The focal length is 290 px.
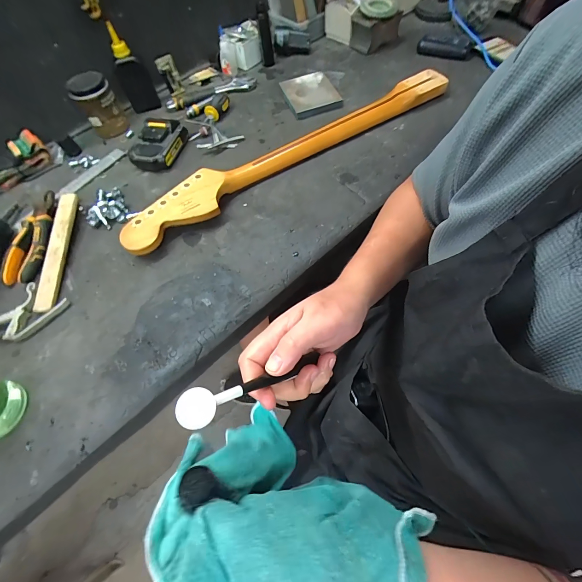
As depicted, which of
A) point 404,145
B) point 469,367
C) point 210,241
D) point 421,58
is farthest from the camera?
point 421,58

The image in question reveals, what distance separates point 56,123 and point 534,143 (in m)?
0.810

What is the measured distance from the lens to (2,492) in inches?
12.11

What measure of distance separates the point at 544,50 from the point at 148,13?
90.1cm

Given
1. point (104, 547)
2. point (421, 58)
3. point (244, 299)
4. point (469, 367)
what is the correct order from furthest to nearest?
point (104, 547), point (421, 58), point (244, 299), point (469, 367)

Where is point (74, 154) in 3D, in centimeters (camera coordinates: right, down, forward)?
(-43.2, -27.3, 57.4)

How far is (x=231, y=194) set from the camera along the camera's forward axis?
47.8cm

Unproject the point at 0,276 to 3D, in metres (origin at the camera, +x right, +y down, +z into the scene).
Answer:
(-0.443, -0.021, 0.437)

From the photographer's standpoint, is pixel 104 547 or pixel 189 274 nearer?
pixel 189 274

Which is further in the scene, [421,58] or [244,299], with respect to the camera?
[421,58]

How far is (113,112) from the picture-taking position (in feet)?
1.899

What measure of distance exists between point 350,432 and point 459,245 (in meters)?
0.341

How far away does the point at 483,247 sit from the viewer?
242 mm

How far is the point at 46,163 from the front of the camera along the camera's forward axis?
0.561m

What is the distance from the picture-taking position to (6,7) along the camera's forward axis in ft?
1.504

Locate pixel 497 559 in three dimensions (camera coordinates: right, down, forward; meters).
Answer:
(0.193, 0.251, 0.268)

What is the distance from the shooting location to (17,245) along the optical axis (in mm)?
447

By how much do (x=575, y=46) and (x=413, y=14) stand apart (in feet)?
2.557

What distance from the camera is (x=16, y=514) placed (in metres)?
0.296

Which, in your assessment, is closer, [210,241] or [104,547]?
[210,241]

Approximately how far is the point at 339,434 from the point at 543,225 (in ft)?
1.366

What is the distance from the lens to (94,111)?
0.568 metres

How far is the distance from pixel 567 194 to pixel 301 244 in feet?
0.952
